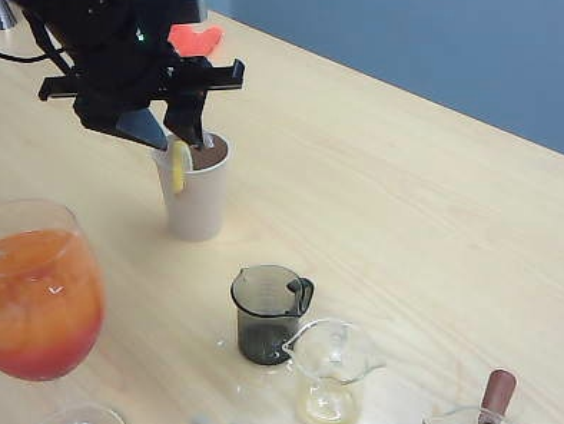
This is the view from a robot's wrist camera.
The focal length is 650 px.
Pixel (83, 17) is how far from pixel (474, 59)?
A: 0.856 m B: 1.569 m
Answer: B: 1.569 m
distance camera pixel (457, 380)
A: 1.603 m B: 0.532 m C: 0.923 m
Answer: B: 0.532 m
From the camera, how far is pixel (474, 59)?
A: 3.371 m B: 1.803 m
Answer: B: 1.803 m
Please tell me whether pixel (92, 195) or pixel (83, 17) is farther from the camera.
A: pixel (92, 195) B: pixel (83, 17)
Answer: A: pixel (92, 195)
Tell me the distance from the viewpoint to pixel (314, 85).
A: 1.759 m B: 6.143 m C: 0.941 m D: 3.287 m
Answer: C: 0.941 m
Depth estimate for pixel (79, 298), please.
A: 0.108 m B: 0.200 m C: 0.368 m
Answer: C: 0.368 m
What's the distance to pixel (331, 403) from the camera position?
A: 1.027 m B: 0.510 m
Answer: B: 0.510 m
